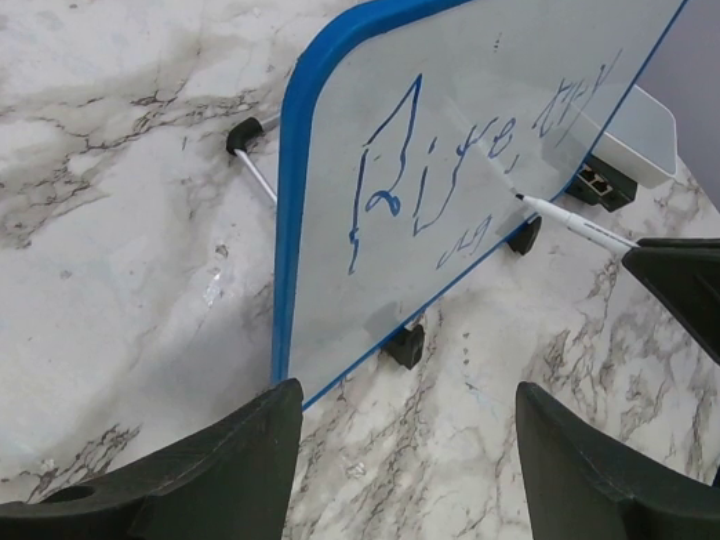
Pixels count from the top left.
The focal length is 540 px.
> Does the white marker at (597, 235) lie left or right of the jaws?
Right.
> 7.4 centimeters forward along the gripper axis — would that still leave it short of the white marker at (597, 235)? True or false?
True.
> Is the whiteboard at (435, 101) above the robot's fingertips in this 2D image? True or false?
True.
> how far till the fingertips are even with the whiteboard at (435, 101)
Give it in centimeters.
Roughly 7.2 centimeters.
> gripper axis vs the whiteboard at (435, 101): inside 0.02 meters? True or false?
False.
